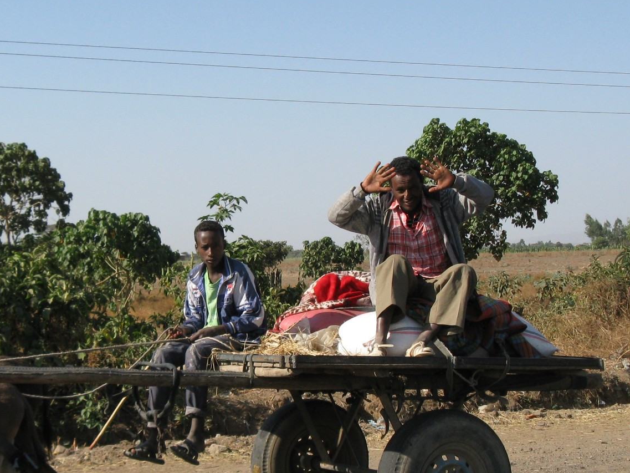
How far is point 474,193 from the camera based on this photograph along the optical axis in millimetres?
6354

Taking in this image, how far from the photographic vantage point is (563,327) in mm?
16463

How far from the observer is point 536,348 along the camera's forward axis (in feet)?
21.3

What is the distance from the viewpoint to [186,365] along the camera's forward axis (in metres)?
5.98

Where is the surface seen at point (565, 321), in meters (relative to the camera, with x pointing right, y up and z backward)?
(4.51, -1.56, -16.62)

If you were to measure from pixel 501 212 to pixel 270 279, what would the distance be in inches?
350

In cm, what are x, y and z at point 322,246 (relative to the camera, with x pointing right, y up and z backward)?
(17, -26, -2271)

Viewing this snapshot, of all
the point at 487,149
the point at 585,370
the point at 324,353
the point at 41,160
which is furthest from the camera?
the point at 41,160

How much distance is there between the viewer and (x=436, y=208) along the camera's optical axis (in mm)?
6495

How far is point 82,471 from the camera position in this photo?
8682mm

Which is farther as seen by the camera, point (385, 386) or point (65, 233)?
point (65, 233)

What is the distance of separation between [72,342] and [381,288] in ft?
19.2

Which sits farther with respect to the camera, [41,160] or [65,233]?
[41,160]

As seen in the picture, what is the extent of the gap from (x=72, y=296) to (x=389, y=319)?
555 cm

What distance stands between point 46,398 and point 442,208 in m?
3.07

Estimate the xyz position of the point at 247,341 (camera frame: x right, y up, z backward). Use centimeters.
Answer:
(-47, -74, -623)

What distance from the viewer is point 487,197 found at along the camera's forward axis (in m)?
6.41

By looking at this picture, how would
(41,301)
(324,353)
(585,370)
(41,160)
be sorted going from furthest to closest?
(41,160) → (41,301) → (585,370) → (324,353)

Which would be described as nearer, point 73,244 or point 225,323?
point 225,323

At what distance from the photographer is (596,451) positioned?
1005cm

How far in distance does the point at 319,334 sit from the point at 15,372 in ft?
6.79

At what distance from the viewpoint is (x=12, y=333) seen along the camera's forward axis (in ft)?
33.9

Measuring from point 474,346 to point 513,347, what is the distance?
361mm
